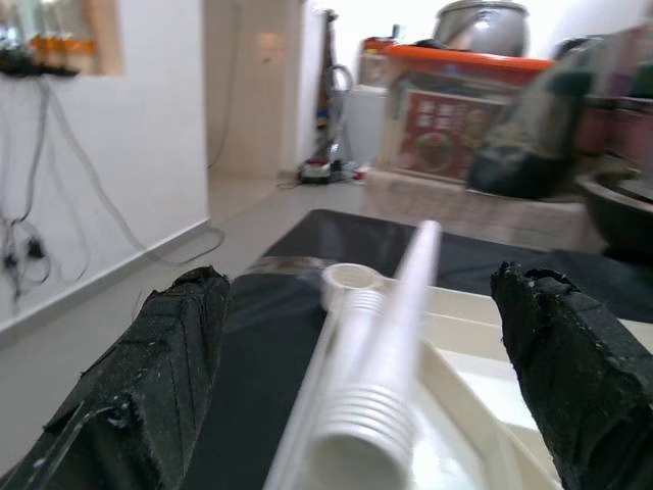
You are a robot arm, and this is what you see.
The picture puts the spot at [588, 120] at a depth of 85.9cm.
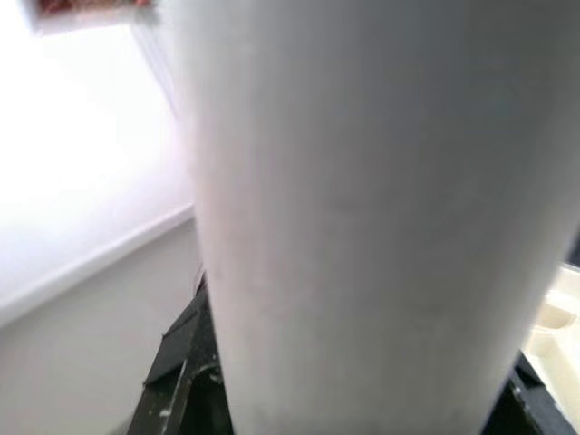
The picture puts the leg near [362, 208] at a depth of 4.9cm.
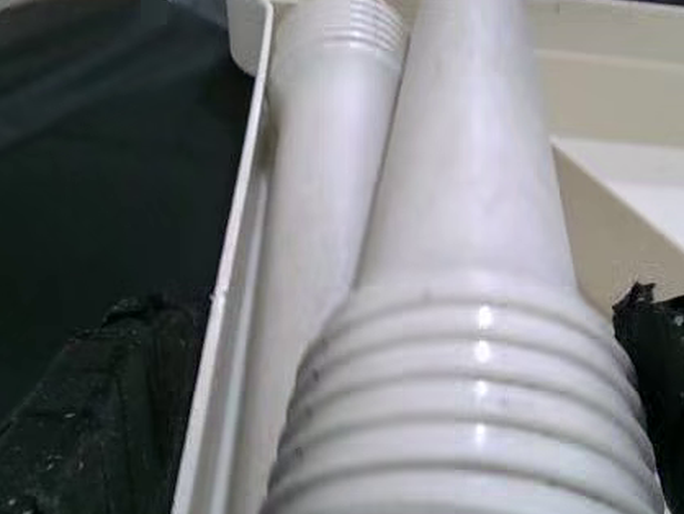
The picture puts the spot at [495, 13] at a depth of 13.8cm.
